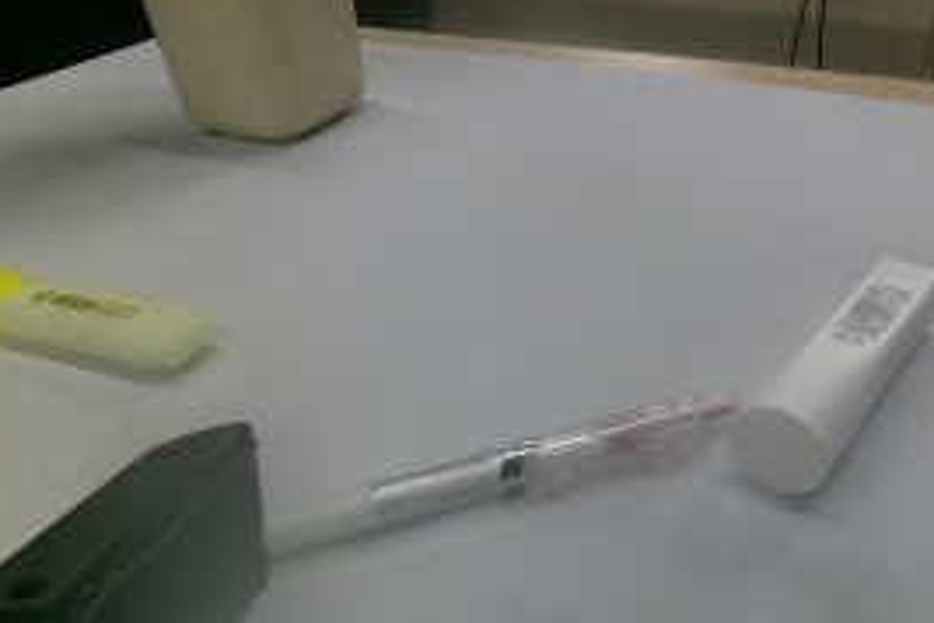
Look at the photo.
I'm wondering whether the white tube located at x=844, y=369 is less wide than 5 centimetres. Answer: Yep.
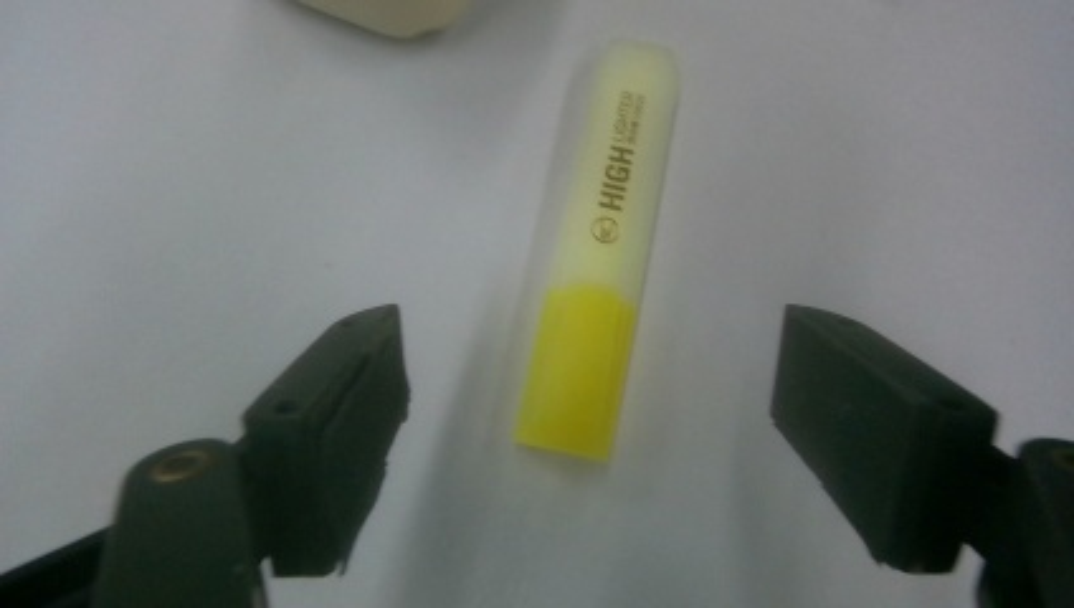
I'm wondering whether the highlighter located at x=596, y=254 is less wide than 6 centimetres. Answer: Yep.
